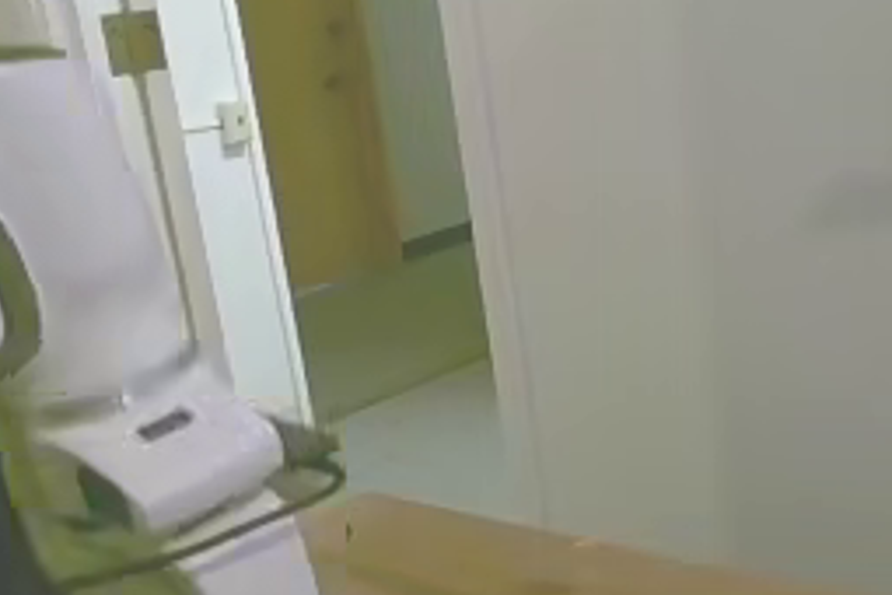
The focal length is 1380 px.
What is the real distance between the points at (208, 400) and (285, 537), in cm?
6.6
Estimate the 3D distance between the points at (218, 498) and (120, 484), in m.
0.04
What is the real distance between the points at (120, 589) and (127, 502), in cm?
10.3
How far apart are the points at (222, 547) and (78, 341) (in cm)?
9.5
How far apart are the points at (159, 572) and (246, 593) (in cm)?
6.3
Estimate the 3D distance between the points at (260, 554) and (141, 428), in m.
0.07
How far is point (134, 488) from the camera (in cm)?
51.2
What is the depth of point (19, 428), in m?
0.54
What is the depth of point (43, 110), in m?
0.50
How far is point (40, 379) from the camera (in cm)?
51.9
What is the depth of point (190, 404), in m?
0.55
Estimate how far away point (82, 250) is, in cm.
51.3
